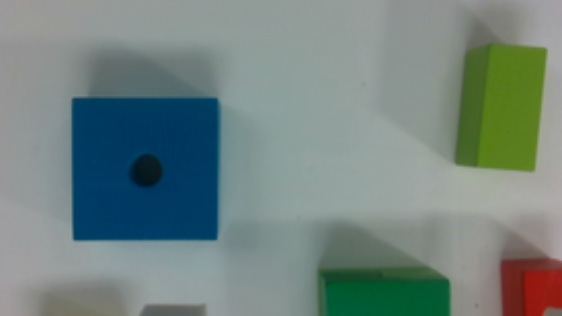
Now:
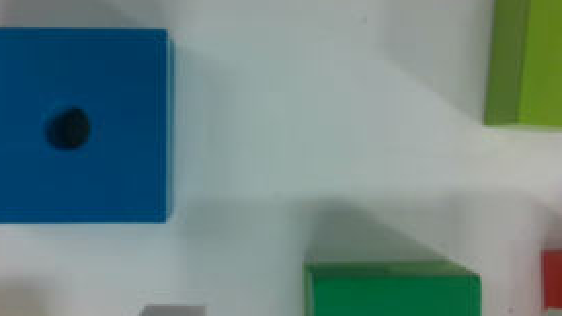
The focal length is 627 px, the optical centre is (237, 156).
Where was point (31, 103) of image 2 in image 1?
[120, 153]
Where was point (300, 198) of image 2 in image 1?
[315, 219]
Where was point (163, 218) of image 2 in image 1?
[214, 237]
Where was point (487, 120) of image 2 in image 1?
[457, 160]
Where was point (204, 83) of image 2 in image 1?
[242, 132]
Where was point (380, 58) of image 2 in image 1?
[376, 114]
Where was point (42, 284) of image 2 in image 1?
[120, 284]
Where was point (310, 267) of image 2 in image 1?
[323, 272]
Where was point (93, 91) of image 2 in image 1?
[164, 144]
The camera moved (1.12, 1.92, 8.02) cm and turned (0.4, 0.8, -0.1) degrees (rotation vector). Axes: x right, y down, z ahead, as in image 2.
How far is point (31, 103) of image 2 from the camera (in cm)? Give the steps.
In image 1: (120, 153)
Lens distortion: small
Without the rotation = (120, 153) rotated by (-0.4, -0.8, 0.1) degrees = (111, 157)
Disparity in x = 111 - 31 = 80 px
Pixels from centre = 111 - 237 = -126 px
Depth = (focal length × move right - pixels from centre × move ahead) / disparity = (627 × 1.12 - (-126) × 8.02) / 80 = (702.24 - (-1010.52)) / 80 = 1712.76 / 80 = 21.4 cm
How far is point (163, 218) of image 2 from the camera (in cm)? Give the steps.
In image 1: (214, 237)
Lens distortion: small
Without the rotation = (214, 237) rotated by (-0.4, -0.8, 0.1) degrees = (205, 241)
Disparity in x = 205 - 163 = 42 px
Pixels from centre = 205 - 237 = -32 px
Depth = (focal length × move right - pixels from centre × move ahead) / disparity = (627 × 1.12 - (-32) × 8.02) / 42 = (702.24 - (-256.64)) / 42 = 958.88 / 42 = 22.8 cm
